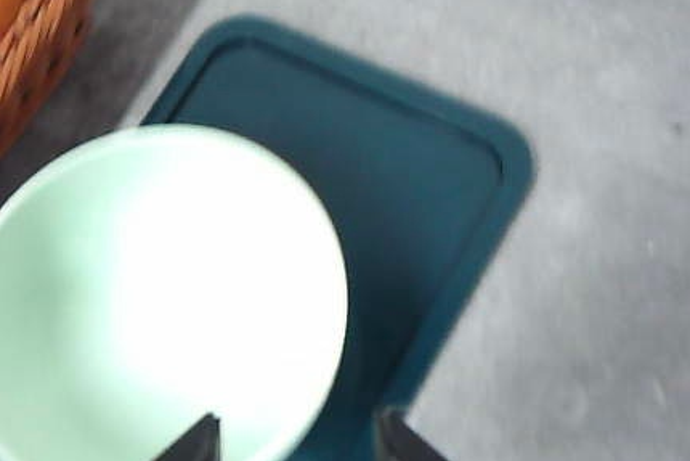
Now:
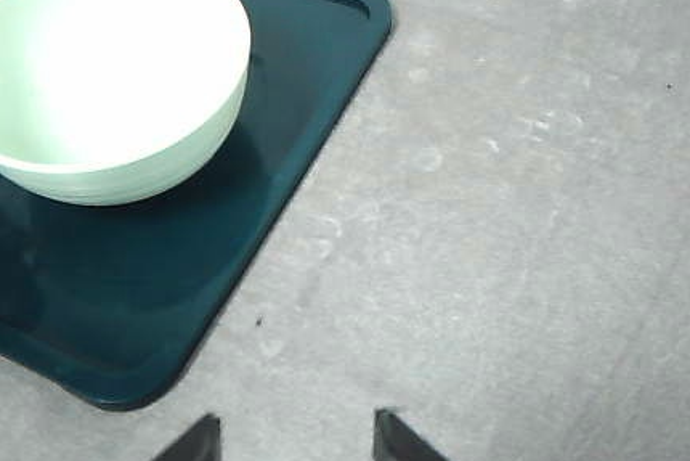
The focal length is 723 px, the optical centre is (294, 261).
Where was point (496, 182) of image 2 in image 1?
[658, 452]
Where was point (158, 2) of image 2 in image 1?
[229, 188]
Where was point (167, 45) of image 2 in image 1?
[240, 236]
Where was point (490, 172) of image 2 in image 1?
[650, 435]
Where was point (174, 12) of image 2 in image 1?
[249, 203]
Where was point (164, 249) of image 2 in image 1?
out of view
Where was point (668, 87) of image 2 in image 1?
out of view
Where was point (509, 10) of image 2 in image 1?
out of view
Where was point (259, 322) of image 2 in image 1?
out of view
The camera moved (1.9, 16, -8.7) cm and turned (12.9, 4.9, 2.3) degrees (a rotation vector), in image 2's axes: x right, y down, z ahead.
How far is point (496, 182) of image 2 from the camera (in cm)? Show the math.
Match in image 1: (658, 452)
Lens distortion: small
Corrected for the turn = (658, 452) rotated by (-12.9, -4.9, -2.3) degrees = (622, 613)
Disparity in y = 613 − 182 = 431 px
Pixels from centre = 613 − 261 = 352 px
Depth = (focal length × move down − pixels from centre × move ahead) ÷ disparity = (723 × 16 − 352 × (-8.7)) ÷ 431 = (11568 − (-3062.4)) ÷ 431 = 14630.4 ÷ 431 = 33.9 cm
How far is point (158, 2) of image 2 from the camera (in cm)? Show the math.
Match in image 1: (229, 188)
Lens distortion: small
Corrected for the turn = (229, 188) rotated by (-12.9, -4.9, -2.3) degrees = (166, 356)
Disparity in y = 356 − 2 = 354 px
Pixels from centre = 356 − 261 = 95 px
Depth = (focal length × move down − pixels from centre × move ahead) ÷ disparity = (723 × 16 − 95 × (-8.7)) ÷ 354 = (11568 − (-826.5)) ÷ 354 = 12394.5 ÷ 354 = 35.0 cm
